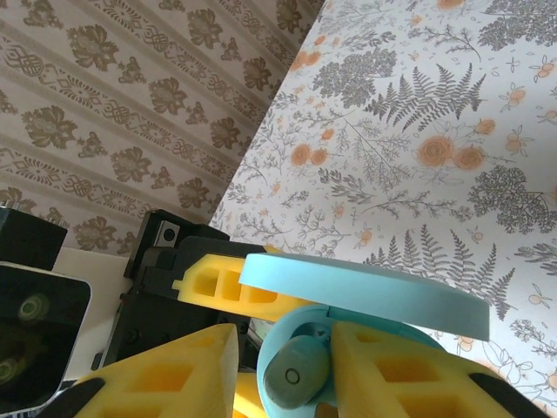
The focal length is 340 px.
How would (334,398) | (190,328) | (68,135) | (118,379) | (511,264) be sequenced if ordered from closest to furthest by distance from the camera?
(118,379) < (334,398) < (190,328) < (511,264) < (68,135)

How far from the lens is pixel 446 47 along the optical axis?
444 millimetres

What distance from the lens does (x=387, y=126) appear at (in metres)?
0.46

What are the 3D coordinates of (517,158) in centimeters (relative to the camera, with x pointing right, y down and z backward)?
(24.1, -5.1, -34.3)

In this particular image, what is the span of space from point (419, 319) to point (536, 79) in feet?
1.36

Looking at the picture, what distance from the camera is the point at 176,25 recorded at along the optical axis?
58.7 centimetres

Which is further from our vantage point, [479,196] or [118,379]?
[479,196]

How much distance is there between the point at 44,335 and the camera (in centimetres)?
12.3

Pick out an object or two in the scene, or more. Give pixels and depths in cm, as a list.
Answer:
- lid (365, 292): 6.6 cm
- earbud (296, 379): 8.5 cm

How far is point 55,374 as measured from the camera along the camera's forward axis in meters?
0.13

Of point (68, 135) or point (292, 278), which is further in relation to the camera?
point (68, 135)

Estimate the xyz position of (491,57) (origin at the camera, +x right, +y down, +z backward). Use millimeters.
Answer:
(250, -180, -400)

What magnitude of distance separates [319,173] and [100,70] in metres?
0.39

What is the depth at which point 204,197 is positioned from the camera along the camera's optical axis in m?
0.73

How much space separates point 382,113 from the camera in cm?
47.7

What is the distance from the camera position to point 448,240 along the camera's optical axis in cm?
36.0

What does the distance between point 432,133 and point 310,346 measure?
394 millimetres

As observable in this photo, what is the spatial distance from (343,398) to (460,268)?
1.021 feet
